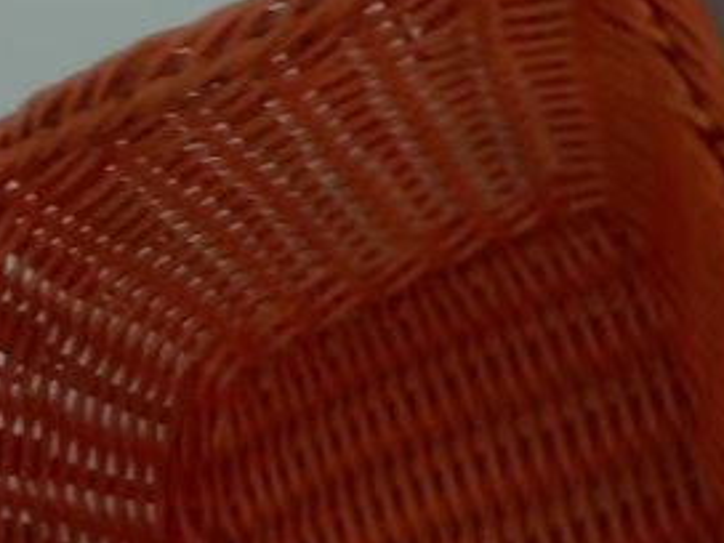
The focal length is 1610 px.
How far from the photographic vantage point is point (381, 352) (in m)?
0.409

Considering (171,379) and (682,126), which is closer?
(682,126)

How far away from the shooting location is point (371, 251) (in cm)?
41.0

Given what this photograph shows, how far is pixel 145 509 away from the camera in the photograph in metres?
0.403

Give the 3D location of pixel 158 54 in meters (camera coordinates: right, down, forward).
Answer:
(-0.046, -0.049, 0.372)

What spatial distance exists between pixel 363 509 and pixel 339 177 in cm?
8.0

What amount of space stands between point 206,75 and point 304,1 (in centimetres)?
2.8

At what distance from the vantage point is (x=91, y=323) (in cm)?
41.0

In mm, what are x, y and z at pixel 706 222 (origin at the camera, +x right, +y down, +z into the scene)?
(67, -10, 310)

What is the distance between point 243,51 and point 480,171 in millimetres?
68

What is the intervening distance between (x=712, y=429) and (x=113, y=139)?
0.500ft

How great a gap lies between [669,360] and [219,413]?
0.121 metres

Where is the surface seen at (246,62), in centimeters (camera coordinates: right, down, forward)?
(-2.6, -4.7, 36.5)

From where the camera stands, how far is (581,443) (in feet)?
1.217

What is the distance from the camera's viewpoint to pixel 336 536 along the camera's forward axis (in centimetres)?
39.2

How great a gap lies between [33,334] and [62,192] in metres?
0.036

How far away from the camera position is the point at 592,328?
1.260 ft

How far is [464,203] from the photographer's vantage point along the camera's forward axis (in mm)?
401

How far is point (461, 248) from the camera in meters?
0.408
